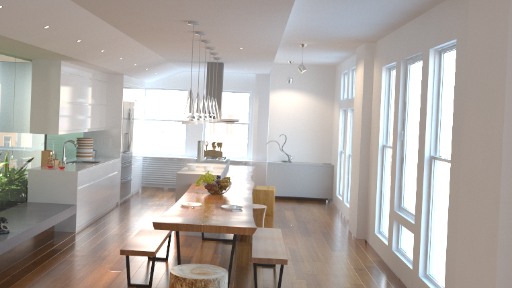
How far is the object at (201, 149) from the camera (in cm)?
993.1
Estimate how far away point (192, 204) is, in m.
6.071
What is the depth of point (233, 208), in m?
5.992
